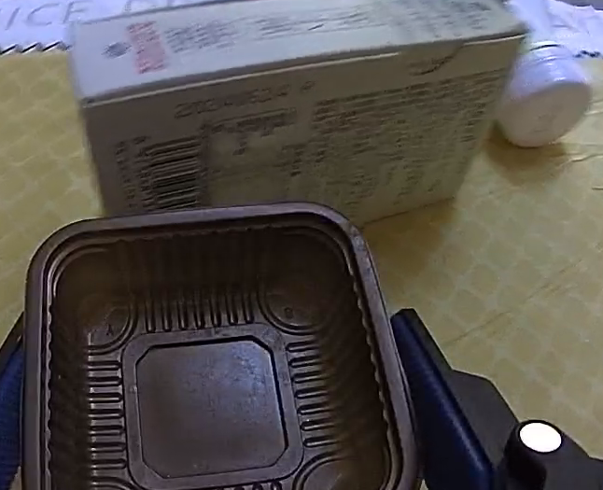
The z-distance from the camera to the pale green carton at (291, 99) is 10.6 cm.
Relative to the camera, the white bottle at (543, 104) sits at a depth of 17.7 cm.
Of the two, point (22, 198) and the brown plastic tray at (217, 388), the farther is point (22, 198).
The camera is separated from point (164, 289) by 11.3 cm.
